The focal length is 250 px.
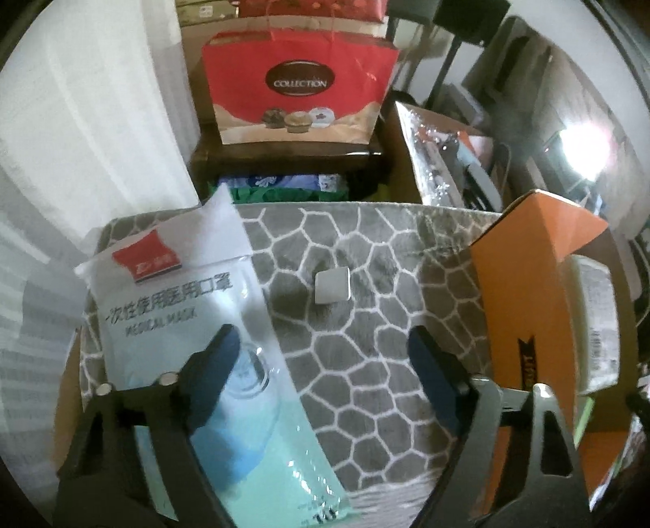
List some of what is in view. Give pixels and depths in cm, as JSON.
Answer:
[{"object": "red gift bag", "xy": [297, 85], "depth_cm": 36.2}, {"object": "medical mask pack", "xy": [191, 317], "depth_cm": 14.1}, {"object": "small white square block", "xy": [332, 285], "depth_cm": 17.5}, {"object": "orange cardboard box", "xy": [528, 309], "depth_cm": 13.4}, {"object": "grey patterned blanket", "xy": [366, 325], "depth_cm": 17.6}]

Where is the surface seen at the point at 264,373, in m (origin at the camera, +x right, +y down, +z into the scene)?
(-0.036, 0.069, 0.142)

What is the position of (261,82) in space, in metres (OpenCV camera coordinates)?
(-0.107, -0.310, 0.344)

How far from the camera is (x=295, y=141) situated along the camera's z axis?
492mm

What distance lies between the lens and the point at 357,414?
0.150 metres

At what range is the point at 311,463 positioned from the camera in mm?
122

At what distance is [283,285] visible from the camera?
181mm

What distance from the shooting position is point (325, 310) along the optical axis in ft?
0.582

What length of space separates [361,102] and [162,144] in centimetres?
36.2

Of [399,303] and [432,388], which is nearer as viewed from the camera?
[432,388]

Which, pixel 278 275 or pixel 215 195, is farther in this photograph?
pixel 278 275

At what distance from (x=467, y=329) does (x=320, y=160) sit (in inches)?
17.40

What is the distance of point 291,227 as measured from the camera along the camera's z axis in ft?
0.653

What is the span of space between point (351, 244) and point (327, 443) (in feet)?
0.499

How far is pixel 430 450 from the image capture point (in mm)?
140

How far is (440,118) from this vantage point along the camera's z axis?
0.538 m

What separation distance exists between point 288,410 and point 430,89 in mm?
1089

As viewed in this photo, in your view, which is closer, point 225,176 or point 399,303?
point 399,303
